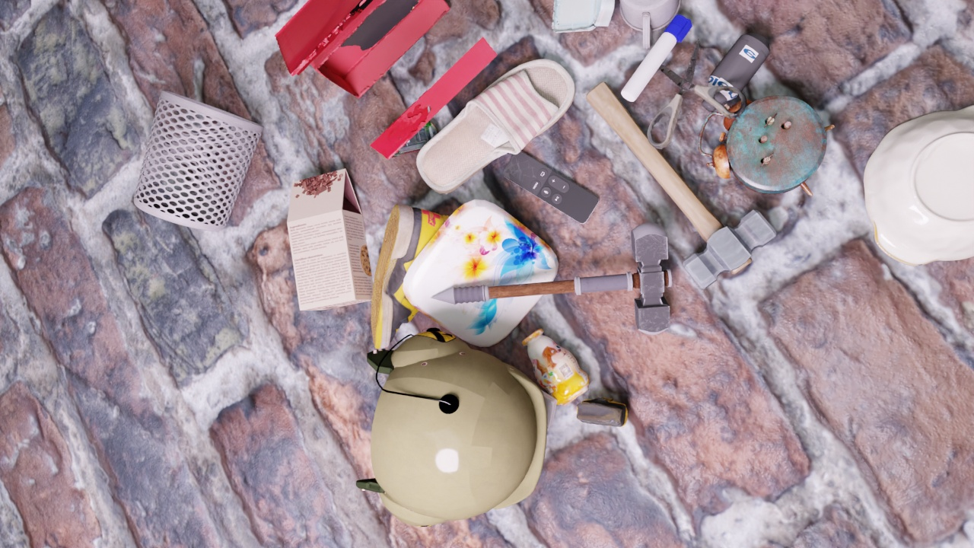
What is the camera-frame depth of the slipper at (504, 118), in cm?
101.5
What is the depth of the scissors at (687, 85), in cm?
92.6
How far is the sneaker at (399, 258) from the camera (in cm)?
103.5
